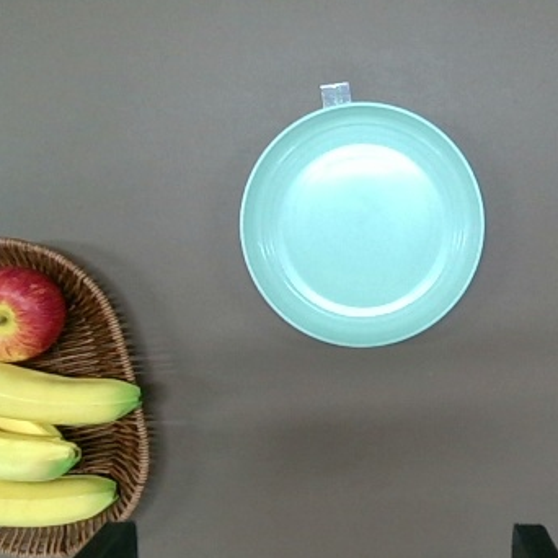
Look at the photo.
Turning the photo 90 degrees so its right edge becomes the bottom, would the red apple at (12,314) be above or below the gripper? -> Above.
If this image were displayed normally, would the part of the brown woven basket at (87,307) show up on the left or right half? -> Left.
